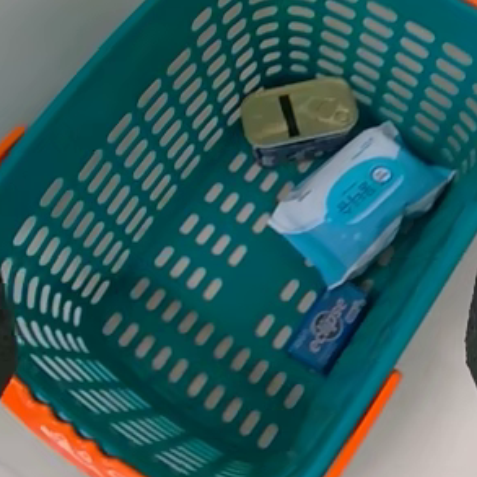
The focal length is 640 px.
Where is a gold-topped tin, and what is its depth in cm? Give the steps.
Pixel: (300, 113)
Opposite edges: (244, 132), (357, 108)
Apparent span = √((357 - 244)² + (132 - 108)²) = 116 px
True span ≈ 10.2 cm
Distance from the camera = focal length · true span / apparent span = 640 · 10.2 / 116 = 56.3 cm
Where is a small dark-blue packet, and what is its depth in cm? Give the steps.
Pixel: (329, 328)
Opposite edges: (305, 363), (355, 287)
Apparent span = √((355 - 305)² + (363 - 287)²) = 91 px
True span ≈ 7.5 cm
Distance from the camera = focal length · true span / apparent span = 640 · 7.5 / 91 = 52.7 cm
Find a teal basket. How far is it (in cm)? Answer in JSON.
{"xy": [70, 100], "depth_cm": 40.1}
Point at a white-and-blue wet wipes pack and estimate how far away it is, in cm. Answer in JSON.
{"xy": [362, 201], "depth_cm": 53.0}
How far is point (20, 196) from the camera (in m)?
0.401
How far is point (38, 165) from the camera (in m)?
0.403
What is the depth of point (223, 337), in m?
0.539
